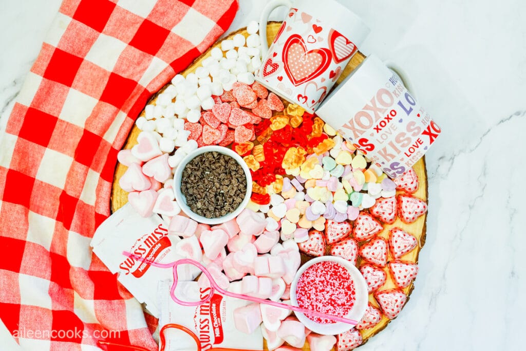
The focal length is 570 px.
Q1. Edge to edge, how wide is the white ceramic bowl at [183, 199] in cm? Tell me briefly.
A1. About 7.8 centimeters.

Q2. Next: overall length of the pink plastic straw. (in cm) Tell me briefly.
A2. About 23.9 centimeters, I think.

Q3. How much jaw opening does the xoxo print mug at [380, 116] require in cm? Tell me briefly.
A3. About 7.3 centimeters, judging by the image.

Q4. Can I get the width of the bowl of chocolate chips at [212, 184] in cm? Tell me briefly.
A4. About 7.9 centimeters, judging by the image.

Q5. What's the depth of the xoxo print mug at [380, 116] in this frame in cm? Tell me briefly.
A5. Estimated at 51.6 centimeters.

